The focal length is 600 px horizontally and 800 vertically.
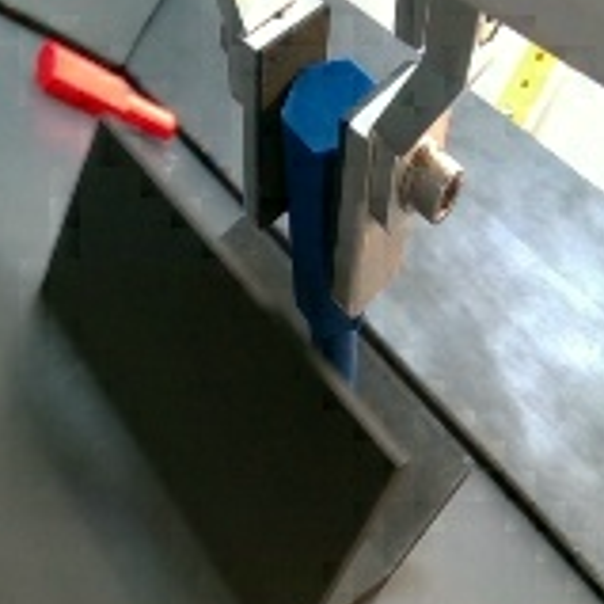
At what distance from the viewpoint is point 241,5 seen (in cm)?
12.6

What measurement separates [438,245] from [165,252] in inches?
11.27

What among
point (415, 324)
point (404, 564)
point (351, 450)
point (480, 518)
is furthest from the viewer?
point (415, 324)

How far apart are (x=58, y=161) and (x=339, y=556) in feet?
0.714

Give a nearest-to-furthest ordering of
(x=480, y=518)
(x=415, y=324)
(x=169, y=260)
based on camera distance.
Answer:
(x=169, y=260) < (x=480, y=518) < (x=415, y=324)

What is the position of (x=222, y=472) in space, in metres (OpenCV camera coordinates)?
(-0.020, 0.032, 0.148)

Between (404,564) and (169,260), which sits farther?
(404,564)

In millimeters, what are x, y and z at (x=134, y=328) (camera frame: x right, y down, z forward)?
(-47, 6, 166)

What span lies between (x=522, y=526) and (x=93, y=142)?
0.258 meters

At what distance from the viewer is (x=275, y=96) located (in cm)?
13.6

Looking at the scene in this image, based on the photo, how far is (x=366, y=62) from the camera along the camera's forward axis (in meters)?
0.505

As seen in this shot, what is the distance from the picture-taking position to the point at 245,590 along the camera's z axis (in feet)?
0.470

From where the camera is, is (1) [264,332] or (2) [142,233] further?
(2) [142,233]

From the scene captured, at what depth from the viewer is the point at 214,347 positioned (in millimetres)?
151

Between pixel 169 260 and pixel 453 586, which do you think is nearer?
pixel 169 260

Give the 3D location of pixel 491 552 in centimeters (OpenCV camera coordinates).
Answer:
(8.5, 8.4, 26.4)

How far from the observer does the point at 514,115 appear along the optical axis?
20.55 inches

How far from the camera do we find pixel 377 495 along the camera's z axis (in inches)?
5.00

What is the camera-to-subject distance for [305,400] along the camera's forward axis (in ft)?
0.450

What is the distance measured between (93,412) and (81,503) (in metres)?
0.030

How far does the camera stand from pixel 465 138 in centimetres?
46.5

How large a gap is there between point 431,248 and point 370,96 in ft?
1.002

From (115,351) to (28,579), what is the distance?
0.066 metres
